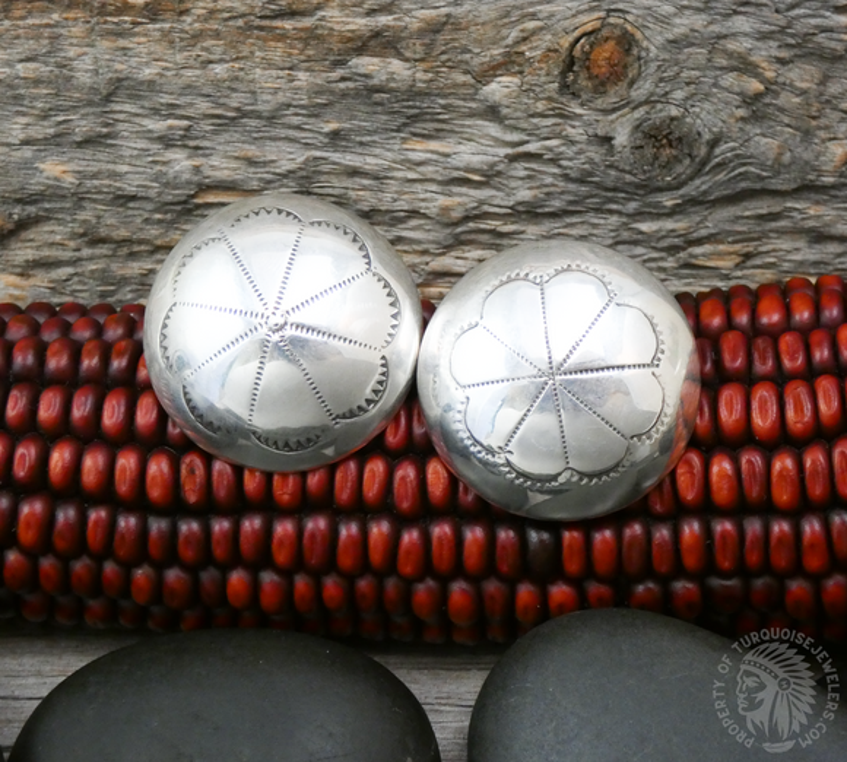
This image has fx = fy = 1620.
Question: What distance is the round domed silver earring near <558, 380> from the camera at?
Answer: 17.0 centimeters

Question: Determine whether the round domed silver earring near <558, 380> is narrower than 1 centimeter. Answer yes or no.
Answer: no

